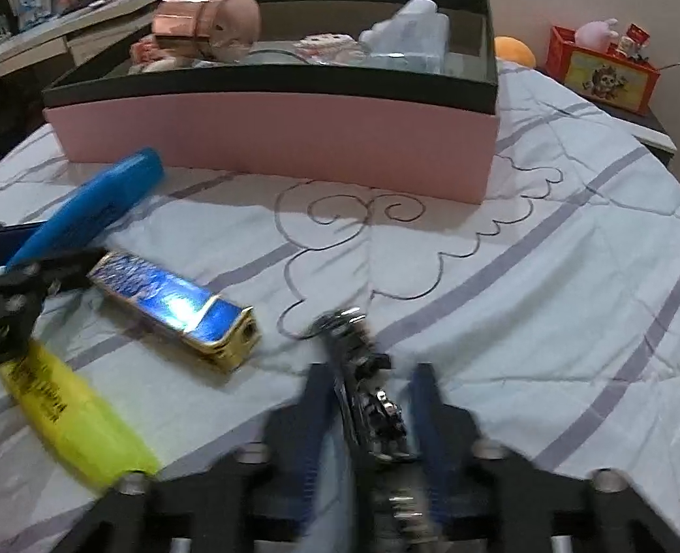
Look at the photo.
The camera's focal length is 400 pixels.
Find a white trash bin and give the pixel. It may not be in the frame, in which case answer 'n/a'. n/a
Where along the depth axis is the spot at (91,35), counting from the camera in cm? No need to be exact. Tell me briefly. The spot at (91,35) has a depth from the camera of 82 cm.
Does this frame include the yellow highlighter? yes
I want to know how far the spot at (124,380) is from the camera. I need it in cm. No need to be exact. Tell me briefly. The spot at (124,380) appears at a camera distance of 12 cm.
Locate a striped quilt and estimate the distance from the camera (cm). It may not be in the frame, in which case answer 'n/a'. (571,285), 14 cm
